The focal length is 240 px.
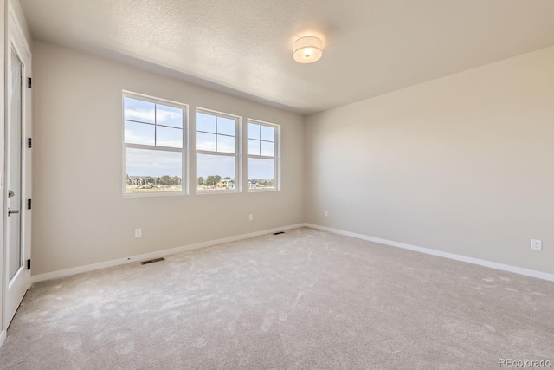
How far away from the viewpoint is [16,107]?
217 cm

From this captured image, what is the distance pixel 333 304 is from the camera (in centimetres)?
213

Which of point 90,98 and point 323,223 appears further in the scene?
point 323,223

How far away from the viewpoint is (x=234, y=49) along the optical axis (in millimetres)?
2725

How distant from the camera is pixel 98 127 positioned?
2914 mm

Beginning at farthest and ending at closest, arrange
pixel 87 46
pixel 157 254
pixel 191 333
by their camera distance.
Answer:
1. pixel 157 254
2. pixel 87 46
3. pixel 191 333

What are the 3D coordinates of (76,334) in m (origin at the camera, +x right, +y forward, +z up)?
(-1.46, 1.71, -1.08)

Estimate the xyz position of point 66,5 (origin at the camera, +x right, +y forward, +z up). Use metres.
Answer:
(-1.86, 2.07, 1.58)

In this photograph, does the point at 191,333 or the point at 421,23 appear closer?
the point at 191,333

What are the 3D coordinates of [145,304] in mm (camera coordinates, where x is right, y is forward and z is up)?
(-1182, 2119, -1076)

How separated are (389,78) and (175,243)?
4.05 m

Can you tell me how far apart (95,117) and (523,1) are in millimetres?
4460

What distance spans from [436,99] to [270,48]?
262 centimetres

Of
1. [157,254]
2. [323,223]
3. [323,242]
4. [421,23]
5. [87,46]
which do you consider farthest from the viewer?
[323,223]

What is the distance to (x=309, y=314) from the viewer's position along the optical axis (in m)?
1.98

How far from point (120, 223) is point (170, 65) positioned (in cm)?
219

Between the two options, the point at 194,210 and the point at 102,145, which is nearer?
the point at 102,145

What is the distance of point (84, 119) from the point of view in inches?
111

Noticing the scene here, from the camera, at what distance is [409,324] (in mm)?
1841

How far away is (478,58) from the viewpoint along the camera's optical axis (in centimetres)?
290

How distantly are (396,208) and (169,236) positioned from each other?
3.71m

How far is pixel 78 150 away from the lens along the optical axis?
2.80 m

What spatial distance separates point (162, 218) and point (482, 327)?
371 cm
